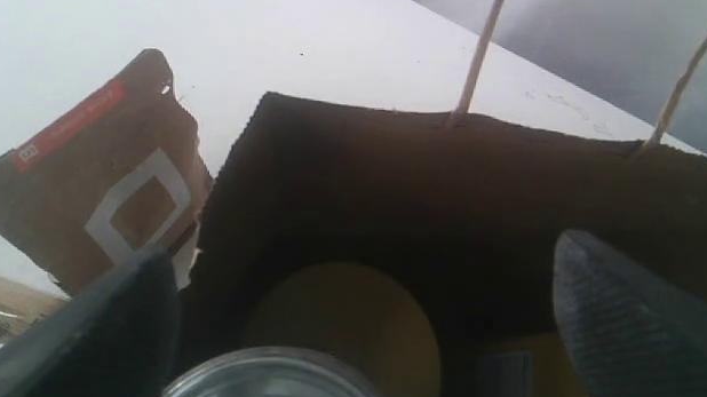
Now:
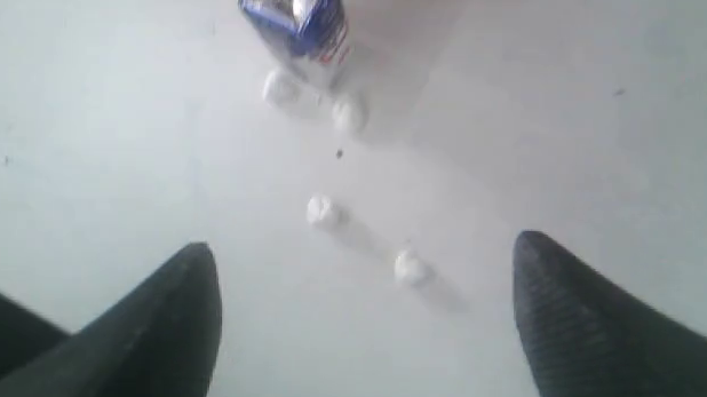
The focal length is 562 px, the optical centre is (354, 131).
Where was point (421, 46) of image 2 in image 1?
out of view
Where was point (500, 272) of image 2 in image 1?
out of view
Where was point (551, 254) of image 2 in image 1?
on the gripper
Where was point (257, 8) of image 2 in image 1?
out of view
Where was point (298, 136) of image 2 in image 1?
out of view
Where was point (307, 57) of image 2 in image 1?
out of view
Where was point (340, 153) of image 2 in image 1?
out of view
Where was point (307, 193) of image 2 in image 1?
out of view
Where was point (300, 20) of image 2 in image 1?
out of view
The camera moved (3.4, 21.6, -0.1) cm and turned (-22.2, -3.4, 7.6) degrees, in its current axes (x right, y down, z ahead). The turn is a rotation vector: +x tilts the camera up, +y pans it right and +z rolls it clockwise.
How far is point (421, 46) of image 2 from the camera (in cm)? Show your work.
In image 1: out of view, so can't triangulate
Depth ≈ 40.3 cm
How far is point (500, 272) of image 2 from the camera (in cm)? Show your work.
In image 1: out of view, so can't triangulate
Depth ≈ 36.4 cm
